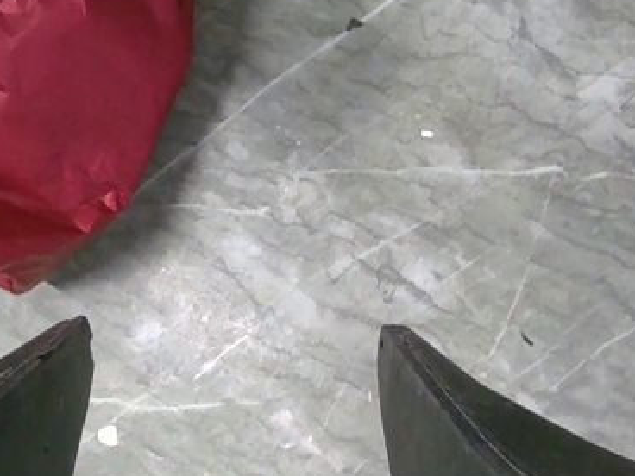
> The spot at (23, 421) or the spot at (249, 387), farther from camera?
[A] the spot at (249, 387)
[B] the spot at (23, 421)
A
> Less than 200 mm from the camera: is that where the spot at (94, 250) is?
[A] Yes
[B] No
B
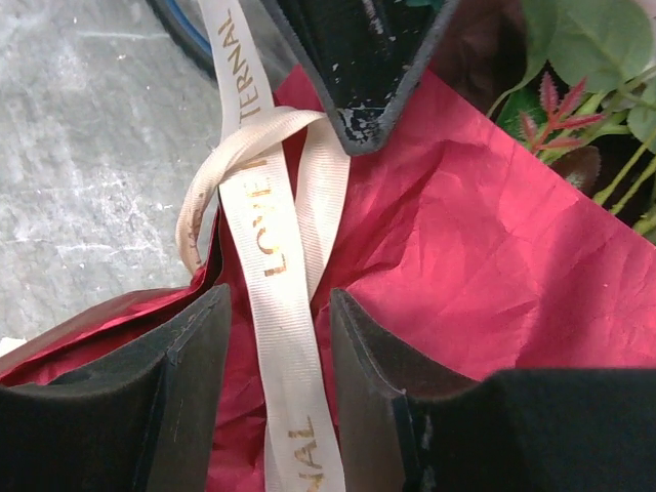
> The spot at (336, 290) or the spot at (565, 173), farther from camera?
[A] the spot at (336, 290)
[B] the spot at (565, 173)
B
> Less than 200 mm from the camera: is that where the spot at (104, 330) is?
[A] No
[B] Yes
B
